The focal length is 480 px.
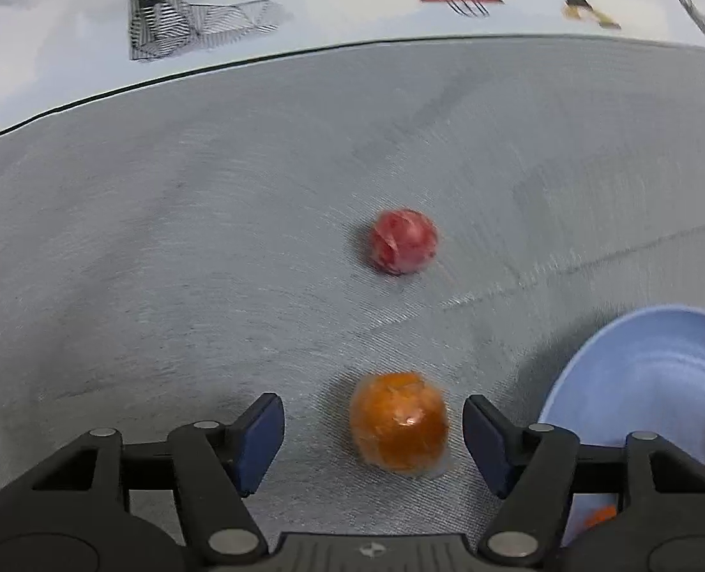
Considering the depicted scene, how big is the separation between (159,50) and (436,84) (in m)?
0.20

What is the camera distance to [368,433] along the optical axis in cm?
16.7

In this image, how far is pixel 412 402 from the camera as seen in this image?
168 millimetres

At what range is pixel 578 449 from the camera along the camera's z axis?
0.09 meters

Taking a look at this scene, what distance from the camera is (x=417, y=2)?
349 millimetres

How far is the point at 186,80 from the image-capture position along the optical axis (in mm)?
287

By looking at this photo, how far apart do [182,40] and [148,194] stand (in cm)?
15.0

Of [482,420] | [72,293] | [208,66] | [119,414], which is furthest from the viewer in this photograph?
[208,66]

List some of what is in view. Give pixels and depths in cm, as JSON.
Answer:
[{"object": "red fruit", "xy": [403, 249], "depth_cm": 21.6}, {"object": "blue plate", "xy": [665, 366], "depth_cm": 20.6}]

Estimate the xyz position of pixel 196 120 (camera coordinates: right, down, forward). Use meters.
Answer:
(-0.096, -0.100, 0.268)

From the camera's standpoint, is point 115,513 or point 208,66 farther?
point 208,66

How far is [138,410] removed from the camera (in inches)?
7.33

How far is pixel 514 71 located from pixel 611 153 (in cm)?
9.5

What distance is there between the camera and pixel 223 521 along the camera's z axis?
67 millimetres

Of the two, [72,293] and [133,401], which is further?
[72,293]

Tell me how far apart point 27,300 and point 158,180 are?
0.10 meters

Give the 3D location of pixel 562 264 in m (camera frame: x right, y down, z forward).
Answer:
(0.112, -0.012, 0.240)

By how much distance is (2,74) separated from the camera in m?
0.28
